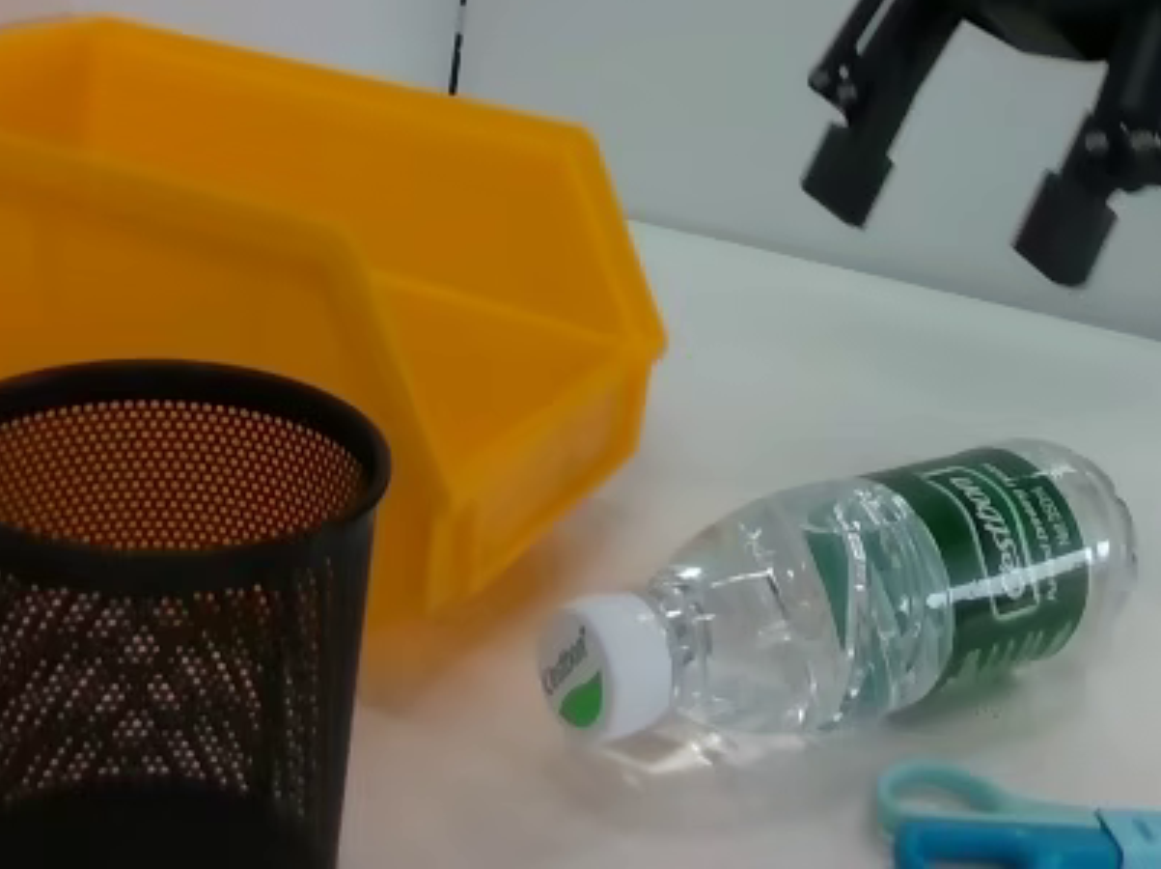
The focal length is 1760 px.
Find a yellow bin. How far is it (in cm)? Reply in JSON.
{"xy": [204, 265], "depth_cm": 42.7}
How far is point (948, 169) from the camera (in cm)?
84.1
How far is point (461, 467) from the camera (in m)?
0.43
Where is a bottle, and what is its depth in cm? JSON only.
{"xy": [867, 592], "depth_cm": 43.1}
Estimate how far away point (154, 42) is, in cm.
57.8
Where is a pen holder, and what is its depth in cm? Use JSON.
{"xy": [146, 612], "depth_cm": 29.2}
